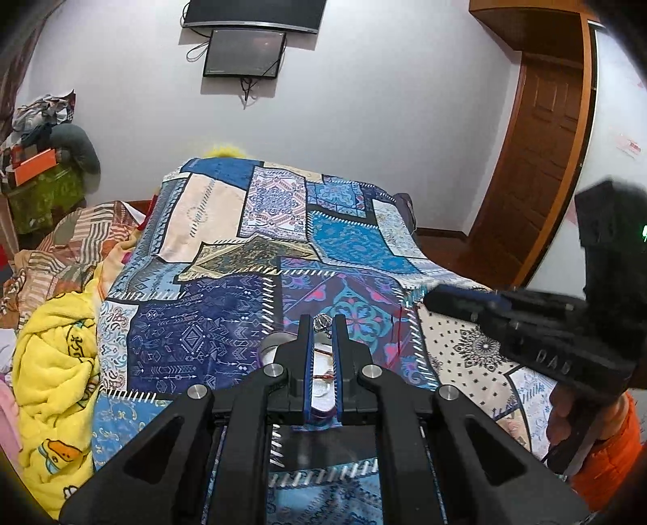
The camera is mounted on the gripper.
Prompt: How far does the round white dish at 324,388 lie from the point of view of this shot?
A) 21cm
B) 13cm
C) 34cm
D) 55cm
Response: A

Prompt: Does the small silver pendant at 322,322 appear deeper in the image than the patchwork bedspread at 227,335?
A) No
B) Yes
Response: B

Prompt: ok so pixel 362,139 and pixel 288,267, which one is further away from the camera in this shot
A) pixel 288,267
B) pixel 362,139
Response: B

